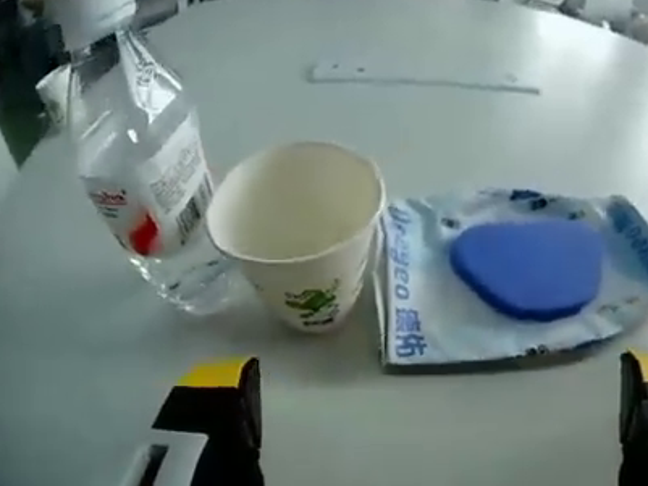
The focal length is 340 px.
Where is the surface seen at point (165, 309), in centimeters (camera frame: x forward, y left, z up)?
(20.6, 10.7, -4.3)

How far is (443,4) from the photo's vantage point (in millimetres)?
621

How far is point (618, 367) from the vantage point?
0.460 feet

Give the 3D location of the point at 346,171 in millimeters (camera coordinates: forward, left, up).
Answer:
(158, -10, 33)

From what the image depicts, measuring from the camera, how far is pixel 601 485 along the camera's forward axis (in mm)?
103

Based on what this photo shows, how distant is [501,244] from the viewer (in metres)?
0.193

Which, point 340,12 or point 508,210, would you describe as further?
point 340,12

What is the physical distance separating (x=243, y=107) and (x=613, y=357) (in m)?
0.394

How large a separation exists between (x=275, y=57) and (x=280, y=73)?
62 millimetres

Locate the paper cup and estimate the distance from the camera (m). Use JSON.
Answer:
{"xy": [298, 231], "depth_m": 0.183}

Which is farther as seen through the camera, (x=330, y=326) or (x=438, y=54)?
(x=438, y=54)

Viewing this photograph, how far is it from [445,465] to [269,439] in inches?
3.45

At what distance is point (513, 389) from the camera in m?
0.151

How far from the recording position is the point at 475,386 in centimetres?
15.6

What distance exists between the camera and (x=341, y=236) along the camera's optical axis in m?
0.166

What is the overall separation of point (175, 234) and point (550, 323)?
20.0cm

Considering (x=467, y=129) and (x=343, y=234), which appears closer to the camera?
(x=343, y=234)

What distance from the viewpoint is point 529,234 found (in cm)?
19.5
